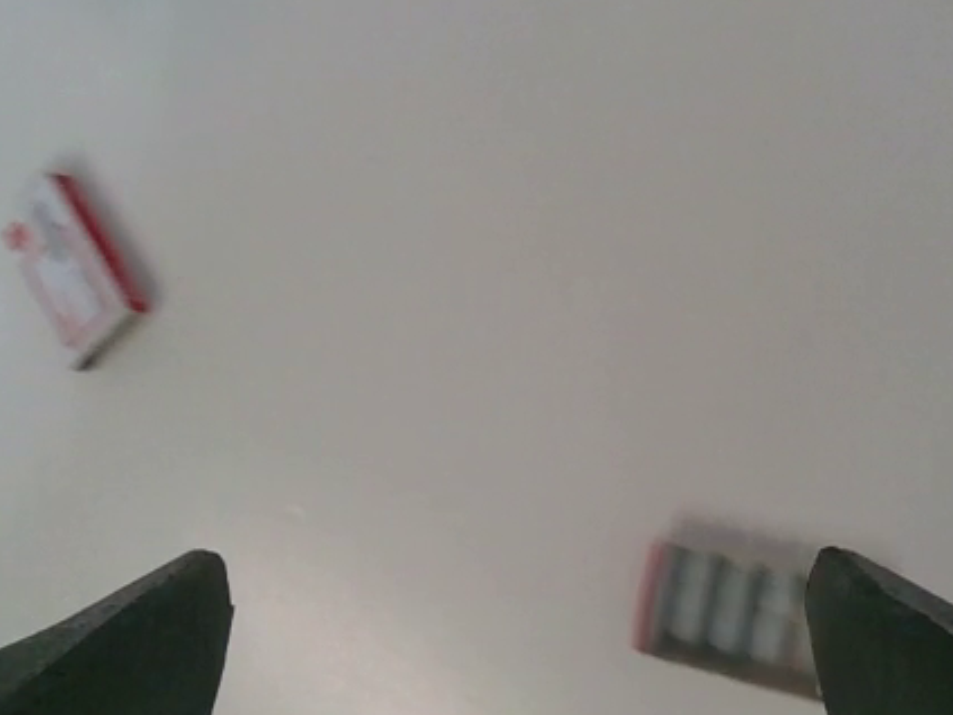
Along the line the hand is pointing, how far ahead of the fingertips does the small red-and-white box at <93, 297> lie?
Approx. 20.7 cm

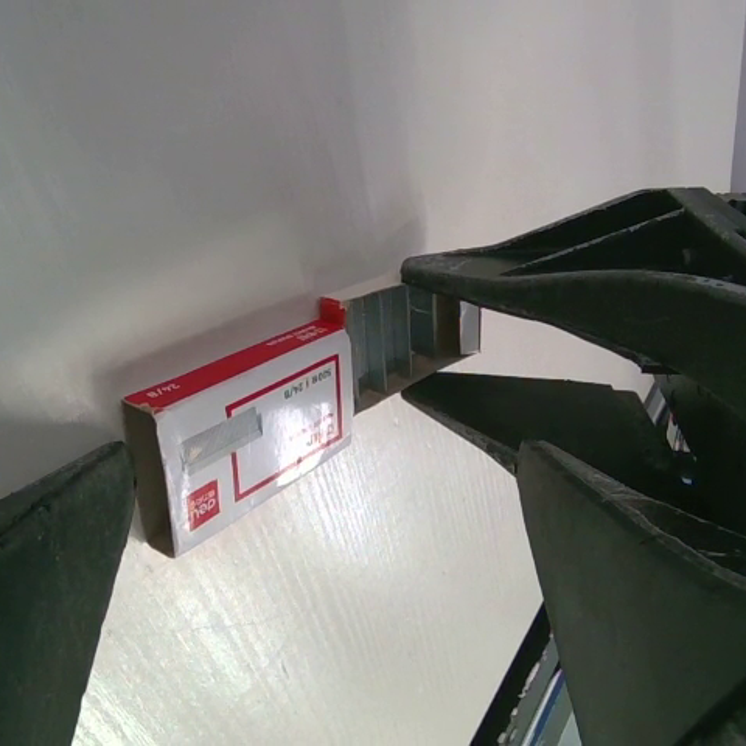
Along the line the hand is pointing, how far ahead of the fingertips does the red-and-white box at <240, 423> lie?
Approx. 1.4 cm

